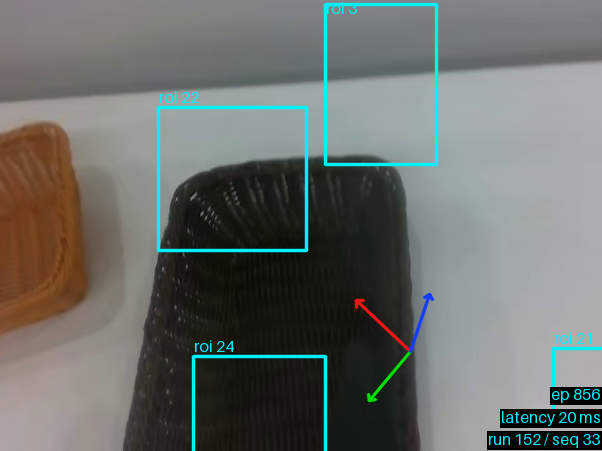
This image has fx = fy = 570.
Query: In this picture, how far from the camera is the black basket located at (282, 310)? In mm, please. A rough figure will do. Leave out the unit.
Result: 523
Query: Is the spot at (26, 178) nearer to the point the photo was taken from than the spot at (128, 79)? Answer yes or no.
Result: Yes
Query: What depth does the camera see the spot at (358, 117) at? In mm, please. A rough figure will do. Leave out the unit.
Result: 631
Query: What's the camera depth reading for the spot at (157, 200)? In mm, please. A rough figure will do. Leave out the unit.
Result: 625
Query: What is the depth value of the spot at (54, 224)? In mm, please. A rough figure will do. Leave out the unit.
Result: 628
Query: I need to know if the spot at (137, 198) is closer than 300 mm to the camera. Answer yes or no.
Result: No
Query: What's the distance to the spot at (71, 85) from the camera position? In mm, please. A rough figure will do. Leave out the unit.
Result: 800
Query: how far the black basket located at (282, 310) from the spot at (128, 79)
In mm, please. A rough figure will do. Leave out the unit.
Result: 437
